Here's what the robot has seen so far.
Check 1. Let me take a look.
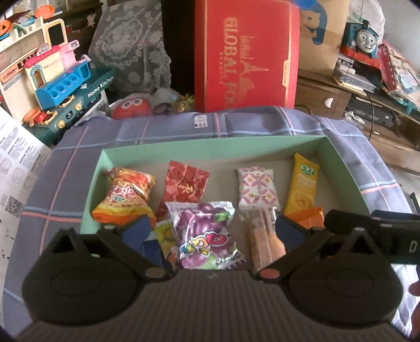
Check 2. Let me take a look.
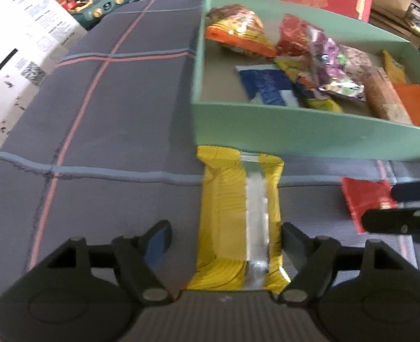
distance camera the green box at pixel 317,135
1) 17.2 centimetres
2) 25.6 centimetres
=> 1) 17.2 centimetres
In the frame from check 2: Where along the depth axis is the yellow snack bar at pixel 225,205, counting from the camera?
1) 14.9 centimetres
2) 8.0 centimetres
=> 1) 14.9 centimetres
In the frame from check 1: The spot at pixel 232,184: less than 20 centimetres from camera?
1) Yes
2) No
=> 2) No
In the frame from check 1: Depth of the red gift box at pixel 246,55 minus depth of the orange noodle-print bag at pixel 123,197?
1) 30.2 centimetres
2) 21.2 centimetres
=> 1) 30.2 centimetres
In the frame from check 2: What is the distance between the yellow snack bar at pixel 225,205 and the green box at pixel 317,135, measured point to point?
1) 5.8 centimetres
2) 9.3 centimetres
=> 2) 9.3 centimetres
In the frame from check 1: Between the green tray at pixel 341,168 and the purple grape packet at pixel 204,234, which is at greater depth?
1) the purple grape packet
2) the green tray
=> 2) the green tray
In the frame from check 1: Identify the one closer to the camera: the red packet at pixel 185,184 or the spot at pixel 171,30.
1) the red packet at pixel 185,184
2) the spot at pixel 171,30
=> 1) the red packet at pixel 185,184
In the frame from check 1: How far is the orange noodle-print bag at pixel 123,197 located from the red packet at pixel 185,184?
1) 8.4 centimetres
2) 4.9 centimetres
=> 1) 8.4 centimetres
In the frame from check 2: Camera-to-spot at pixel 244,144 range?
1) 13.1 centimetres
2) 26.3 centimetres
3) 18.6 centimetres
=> 3) 18.6 centimetres
